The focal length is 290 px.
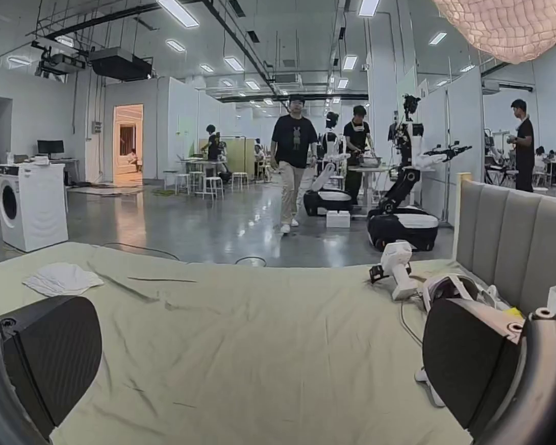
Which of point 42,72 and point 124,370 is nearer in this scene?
point 124,370

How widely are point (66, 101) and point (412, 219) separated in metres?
8.83

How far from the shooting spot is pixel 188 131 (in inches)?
286.78

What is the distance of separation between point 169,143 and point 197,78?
7.298 feet

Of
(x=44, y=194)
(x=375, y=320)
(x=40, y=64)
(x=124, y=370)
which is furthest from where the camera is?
(x=40, y=64)

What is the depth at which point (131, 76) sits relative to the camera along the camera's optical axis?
254.51 inches

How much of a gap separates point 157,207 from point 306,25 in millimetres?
6784

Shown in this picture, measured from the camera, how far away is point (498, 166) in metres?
2.94

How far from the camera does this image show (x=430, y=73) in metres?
7.81

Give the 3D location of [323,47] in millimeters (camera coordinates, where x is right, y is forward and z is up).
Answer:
(1468, 7716, 5323)

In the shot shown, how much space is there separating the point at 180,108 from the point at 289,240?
18.203 ft

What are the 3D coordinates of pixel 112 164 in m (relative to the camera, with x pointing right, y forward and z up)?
(-4.613, 7.092, 1.433)

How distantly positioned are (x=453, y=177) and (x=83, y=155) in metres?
8.42

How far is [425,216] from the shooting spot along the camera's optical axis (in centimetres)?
267.8

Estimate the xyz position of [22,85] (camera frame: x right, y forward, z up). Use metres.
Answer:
(-6.566, 4.824, 3.045)

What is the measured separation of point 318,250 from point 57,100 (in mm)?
8039

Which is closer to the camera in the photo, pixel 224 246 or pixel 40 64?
pixel 224 246

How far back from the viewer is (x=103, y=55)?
528.0cm

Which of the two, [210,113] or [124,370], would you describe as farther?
[210,113]

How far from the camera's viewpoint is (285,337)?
2.470 ft

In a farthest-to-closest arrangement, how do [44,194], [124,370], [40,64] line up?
[40,64], [44,194], [124,370]

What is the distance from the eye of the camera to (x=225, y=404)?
0.51 m

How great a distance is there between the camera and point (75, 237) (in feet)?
9.24
